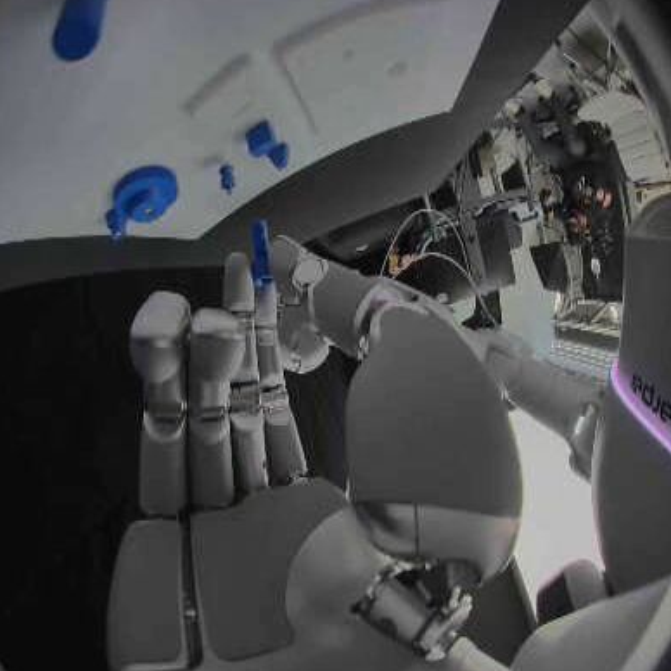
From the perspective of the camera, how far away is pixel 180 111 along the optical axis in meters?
0.106

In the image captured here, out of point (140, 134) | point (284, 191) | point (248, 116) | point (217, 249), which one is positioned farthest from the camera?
point (217, 249)

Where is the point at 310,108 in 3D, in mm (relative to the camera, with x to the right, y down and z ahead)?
(-17, -155, 162)

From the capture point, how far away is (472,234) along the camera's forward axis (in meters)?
1.084

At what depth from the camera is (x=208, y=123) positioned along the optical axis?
0.130 m

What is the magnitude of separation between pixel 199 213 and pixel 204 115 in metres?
0.157

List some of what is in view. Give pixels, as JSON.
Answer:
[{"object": "small blue peg", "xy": [260, 251]}]

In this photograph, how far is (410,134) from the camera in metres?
0.267

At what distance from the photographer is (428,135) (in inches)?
11.03

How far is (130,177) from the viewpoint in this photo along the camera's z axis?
4.85 inches

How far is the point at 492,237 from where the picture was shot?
116.8 cm

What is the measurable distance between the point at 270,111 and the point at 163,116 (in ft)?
0.269

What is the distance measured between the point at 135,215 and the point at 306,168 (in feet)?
0.691

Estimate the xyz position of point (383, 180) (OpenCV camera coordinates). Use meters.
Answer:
(0.098, -0.244, 0.422)

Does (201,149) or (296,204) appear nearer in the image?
(201,149)

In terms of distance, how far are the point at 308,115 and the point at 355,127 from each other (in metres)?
0.068

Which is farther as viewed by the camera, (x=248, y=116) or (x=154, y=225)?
(x=154, y=225)

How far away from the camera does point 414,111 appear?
211 mm
